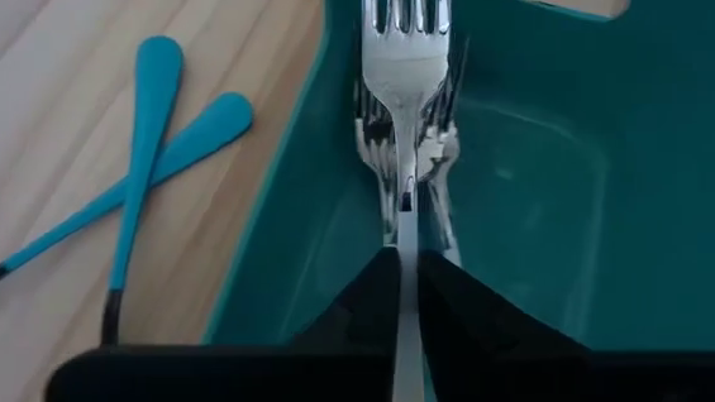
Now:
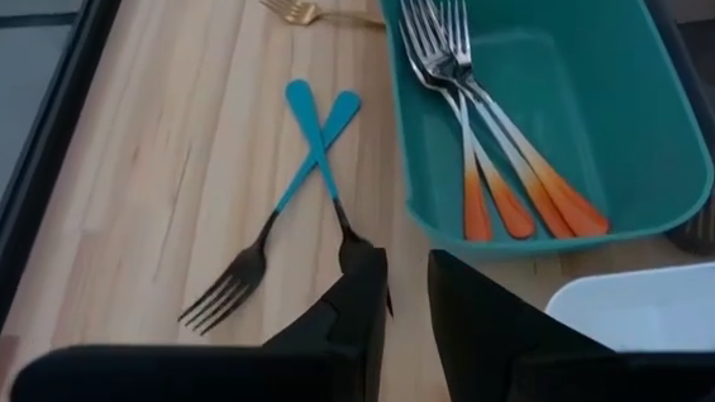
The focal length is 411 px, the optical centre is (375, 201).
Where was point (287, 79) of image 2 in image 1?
[157, 31]
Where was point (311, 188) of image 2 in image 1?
[94, 247]
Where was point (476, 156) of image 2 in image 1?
hidden
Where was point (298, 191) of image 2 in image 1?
[69, 242]
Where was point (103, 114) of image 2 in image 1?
out of view
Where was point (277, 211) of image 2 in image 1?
[7, 269]
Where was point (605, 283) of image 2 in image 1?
out of view
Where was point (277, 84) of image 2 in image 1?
[138, 30]
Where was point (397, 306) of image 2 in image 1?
out of view
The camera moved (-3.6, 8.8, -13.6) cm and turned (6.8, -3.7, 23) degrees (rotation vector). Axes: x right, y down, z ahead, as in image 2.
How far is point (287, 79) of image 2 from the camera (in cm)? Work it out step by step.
In image 1: (157, 31)
Lens distortion: small
With the camera's turn undone = (157, 31) rotated by (-6.8, 3.7, -23) degrees = (159, 175)
Parallax in x = 159 - 287 = -128 px
Pixels from centre = 159 - 375 = -216 px
Depth = (focal length * move right - pixels from centre * move ahead) / parallax = (411 * (-3.6) - (-216) * (-13.6)) / (-128) = (-1479.6 - 2937.6) / (-128) = -4417.2 / (-128) = 34.5 cm
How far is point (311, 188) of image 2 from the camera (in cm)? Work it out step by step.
In image 1: (94, 247)
Lens distortion: small
With the camera's turn undone = (94, 247) rotated by (-6.8, 3.7, -23) degrees = (171, 395)
Parallax in y = 395 - 188 = 207 px
Pixels from centre = 395 - 201 = 194 px
Depth = (focal length * move down - pixels from centre * move ahead) / parallax = (411 * 8.8 - 194 * (-13.6)) / 207 = (3616.8 - (-2638.4)) / 207 = 6255.2 / 207 = 30.2 cm
